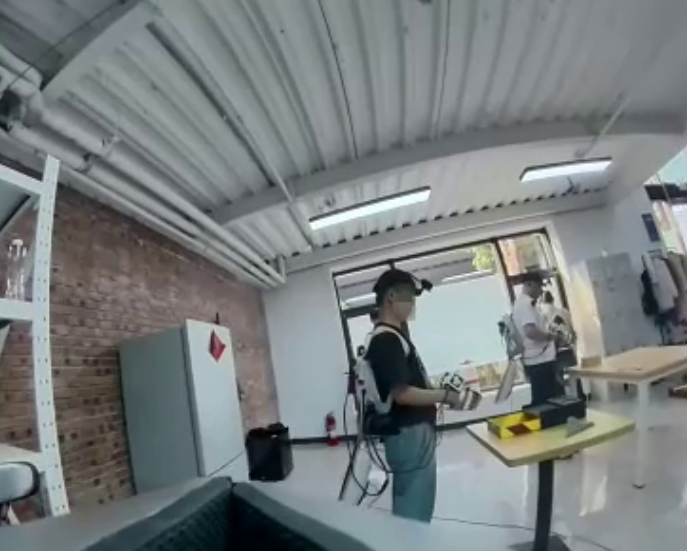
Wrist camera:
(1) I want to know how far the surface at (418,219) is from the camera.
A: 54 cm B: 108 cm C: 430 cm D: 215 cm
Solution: C
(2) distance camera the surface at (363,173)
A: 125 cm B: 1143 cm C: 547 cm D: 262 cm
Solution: D
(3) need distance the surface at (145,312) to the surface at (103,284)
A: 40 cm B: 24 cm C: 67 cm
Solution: A
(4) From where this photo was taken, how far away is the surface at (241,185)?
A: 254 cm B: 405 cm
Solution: A
